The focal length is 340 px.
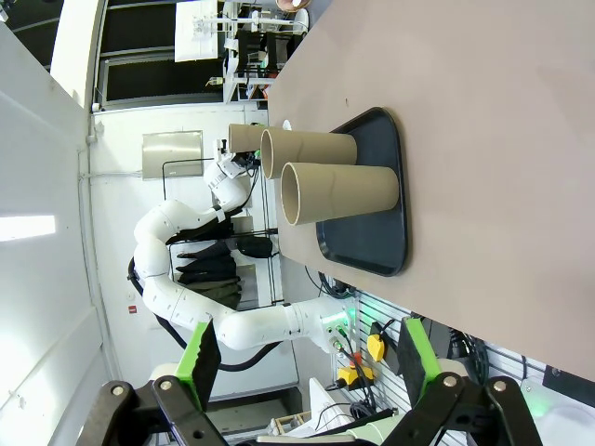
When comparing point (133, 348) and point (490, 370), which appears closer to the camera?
point (490, 370)

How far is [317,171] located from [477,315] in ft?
0.879

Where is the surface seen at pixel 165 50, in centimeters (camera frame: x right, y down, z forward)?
(-172.9, -236.2, 371.9)

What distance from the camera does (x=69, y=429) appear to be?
2050mm

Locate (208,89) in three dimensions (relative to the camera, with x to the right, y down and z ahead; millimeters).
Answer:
(-1175, -1858, 4030)

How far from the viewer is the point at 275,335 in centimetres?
95.8

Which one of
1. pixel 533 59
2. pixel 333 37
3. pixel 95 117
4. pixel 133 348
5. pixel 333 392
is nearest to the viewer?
pixel 533 59

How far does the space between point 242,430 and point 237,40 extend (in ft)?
16.354

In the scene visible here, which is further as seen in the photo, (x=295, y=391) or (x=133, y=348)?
(x=295, y=391)

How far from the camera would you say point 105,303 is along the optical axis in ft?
12.074

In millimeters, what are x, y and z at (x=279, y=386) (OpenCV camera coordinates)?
(-283, 2215, 4503)

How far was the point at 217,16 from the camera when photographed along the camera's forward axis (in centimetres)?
290.8

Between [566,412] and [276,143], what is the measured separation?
2.013ft

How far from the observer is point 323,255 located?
0.744m

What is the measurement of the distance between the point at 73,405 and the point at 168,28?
177.76 inches

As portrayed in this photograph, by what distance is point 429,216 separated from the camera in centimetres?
42.2

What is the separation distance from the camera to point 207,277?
12.696 ft

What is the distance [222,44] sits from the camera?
3.021m

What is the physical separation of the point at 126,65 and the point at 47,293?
9.815ft

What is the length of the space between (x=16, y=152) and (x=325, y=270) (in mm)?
2607

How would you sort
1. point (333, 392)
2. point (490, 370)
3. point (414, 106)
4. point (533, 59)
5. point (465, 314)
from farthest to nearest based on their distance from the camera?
point (333, 392) > point (490, 370) > point (414, 106) > point (465, 314) > point (533, 59)

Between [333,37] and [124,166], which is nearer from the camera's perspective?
[333,37]

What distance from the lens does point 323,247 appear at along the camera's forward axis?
762 millimetres
